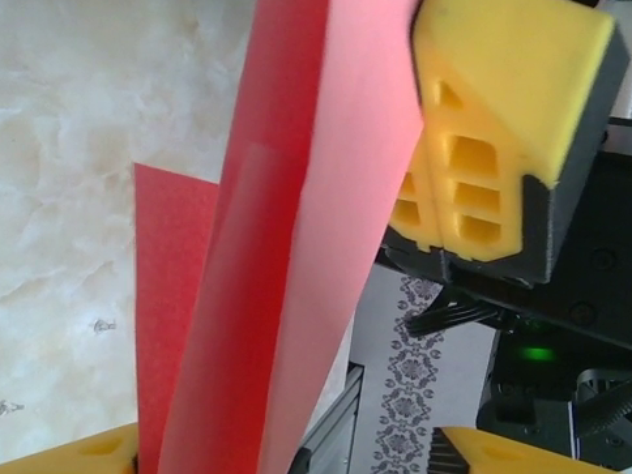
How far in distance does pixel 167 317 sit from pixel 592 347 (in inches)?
8.82

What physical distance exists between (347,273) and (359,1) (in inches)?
1.60

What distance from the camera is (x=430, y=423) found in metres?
0.72

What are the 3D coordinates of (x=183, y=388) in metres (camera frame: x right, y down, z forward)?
(-0.018, 0.020, 0.068)

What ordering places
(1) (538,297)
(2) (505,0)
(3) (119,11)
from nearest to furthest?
1. (2) (505,0)
2. (1) (538,297)
3. (3) (119,11)

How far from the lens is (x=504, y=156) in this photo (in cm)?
9.9

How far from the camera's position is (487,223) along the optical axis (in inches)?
4.81

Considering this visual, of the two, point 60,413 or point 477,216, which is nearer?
point 477,216

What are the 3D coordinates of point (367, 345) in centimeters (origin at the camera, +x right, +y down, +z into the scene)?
(7.4, 15.7, 73.9)

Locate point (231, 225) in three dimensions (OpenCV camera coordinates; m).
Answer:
(-0.011, -0.001, 0.067)

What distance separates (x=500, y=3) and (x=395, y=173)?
34 millimetres

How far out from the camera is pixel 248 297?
0.224 ft

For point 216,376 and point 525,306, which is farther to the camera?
point 525,306

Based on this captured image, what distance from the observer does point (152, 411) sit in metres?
0.07

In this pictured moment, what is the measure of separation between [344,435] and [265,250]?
703mm

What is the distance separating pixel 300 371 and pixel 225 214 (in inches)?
1.08

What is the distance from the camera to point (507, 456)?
0.08 metres

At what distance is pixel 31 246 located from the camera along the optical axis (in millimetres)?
192

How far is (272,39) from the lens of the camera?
0.07 meters

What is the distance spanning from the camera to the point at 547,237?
0.360ft

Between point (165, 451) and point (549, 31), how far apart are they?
3.72 inches

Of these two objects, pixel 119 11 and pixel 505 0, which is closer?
pixel 505 0

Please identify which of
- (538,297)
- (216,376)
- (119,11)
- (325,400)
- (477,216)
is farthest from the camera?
(325,400)
